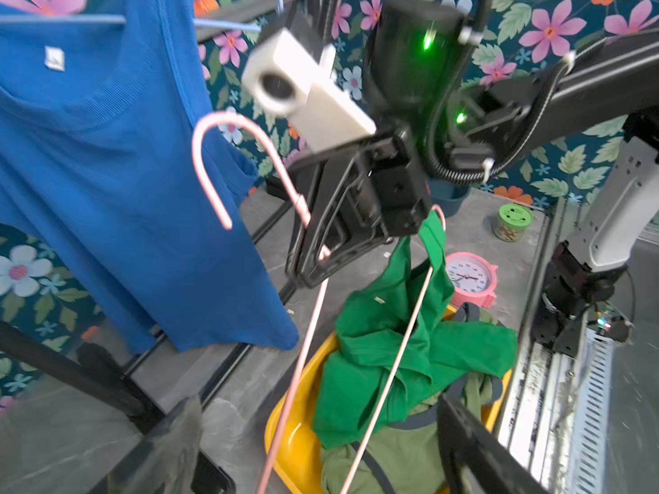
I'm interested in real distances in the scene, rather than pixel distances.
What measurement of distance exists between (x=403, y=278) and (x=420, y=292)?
0.035m

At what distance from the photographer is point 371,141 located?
8.04 inches

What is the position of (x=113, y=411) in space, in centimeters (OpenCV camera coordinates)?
(-36.9, 26.3, 51.4)

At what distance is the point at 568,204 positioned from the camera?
0.780 meters

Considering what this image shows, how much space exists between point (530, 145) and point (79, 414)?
0.747 metres

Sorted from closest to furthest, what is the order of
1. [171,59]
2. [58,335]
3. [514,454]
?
1. [514,454]
2. [171,59]
3. [58,335]

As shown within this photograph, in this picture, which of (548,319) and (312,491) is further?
(548,319)

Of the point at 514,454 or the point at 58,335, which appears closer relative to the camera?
the point at 514,454

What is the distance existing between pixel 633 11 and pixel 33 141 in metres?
0.921

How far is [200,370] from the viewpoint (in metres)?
0.551

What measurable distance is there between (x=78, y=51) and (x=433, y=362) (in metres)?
0.532

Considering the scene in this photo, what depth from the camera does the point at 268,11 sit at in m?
0.714

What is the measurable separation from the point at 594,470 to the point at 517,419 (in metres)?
0.101

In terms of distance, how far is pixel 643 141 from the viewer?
0.356m

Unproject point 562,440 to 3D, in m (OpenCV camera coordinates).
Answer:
(0.350, 0.271, 0.463)

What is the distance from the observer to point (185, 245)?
0.383 metres

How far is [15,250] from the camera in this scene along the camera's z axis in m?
0.485

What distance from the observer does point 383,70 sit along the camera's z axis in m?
0.228

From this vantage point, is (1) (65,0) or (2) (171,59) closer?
(2) (171,59)

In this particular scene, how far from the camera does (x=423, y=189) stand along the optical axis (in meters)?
0.214

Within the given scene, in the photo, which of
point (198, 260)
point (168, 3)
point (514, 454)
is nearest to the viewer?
point (514, 454)

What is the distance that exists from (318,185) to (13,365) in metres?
0.685

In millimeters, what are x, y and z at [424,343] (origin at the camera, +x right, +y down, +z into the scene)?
(140, 132, 450)
